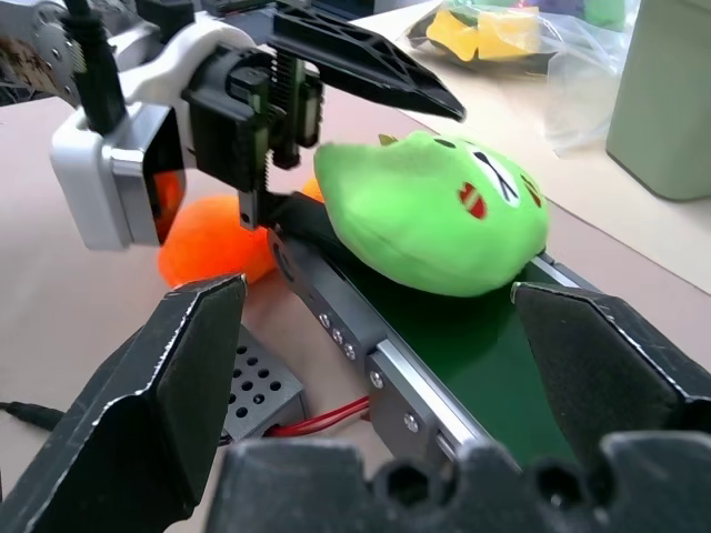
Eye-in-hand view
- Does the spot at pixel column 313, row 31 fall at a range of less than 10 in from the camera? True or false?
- True.
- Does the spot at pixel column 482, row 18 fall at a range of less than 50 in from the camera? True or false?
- True.
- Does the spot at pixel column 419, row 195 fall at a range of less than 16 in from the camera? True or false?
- True.
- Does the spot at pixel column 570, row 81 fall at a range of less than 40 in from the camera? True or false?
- True.
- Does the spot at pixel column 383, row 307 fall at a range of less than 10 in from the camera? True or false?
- True.
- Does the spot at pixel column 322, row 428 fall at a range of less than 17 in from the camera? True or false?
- True.
